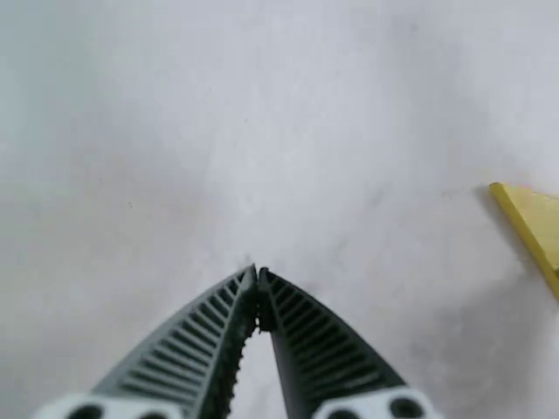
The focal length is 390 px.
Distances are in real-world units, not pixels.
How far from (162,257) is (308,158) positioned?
80mm

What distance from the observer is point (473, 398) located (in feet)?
0.56

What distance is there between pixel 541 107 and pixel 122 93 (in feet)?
0.67

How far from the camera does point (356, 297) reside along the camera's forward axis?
0.579ft

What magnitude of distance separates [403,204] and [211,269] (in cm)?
9.3

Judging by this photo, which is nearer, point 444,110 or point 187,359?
point 187,359

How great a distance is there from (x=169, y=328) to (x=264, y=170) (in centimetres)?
10.0

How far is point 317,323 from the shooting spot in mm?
102

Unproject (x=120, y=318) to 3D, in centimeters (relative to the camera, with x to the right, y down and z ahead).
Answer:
(-6.9, 4.7, 17.1)

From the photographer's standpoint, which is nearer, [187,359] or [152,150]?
[187,359]

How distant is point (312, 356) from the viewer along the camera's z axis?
3.61 inches

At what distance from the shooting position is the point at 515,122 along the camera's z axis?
19.2 centimetres

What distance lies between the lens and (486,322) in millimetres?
177

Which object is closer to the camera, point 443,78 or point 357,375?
point 357,375

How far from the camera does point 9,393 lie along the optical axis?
0.542 ft

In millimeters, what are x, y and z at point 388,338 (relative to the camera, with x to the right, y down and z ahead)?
(48, 57, 174)

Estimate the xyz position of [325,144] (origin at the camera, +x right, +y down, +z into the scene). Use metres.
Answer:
(0.022, -0.031, 0.185)

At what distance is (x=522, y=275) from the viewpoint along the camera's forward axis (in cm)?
18.1

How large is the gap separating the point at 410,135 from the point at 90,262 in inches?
6.16

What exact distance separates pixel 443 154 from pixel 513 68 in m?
0.06

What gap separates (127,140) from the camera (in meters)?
0.18
